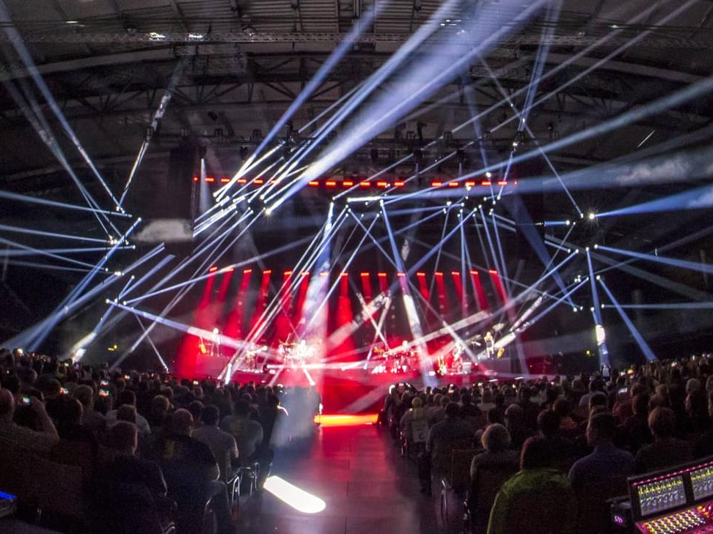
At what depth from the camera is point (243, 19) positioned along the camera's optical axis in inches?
398

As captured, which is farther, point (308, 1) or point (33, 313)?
point (33, 313)

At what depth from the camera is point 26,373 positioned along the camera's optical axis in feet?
24.4

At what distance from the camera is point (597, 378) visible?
1031cm

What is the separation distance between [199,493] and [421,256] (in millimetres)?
15819

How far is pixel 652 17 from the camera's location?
10.0 meters

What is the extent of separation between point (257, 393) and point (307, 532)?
16.7 feet

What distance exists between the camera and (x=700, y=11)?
9.93 meters

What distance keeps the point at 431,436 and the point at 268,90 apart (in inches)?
352

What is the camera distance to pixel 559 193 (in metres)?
17.3

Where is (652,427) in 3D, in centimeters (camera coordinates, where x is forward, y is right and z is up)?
(352, 155, -84)

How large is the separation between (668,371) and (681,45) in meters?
4.68

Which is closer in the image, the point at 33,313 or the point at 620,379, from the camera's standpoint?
the point at 620,379

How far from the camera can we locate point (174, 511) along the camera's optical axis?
3.68 meters

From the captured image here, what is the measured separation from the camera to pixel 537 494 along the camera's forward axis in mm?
2740

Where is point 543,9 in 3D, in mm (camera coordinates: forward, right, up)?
(9821, 2736, 3777)

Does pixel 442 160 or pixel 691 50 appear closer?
pixel 691 50

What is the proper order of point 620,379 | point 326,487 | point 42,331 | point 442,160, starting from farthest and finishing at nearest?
point 42,331, point 442,160, point 620,379, point 326,487

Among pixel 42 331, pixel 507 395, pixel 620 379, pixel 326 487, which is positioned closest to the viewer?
pixel 326 487

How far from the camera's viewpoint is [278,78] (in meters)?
11.8

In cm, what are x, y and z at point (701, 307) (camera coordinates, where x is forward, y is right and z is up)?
(1708, 875, -102)

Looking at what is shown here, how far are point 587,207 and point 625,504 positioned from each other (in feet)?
48.9

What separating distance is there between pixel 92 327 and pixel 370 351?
7962 mm
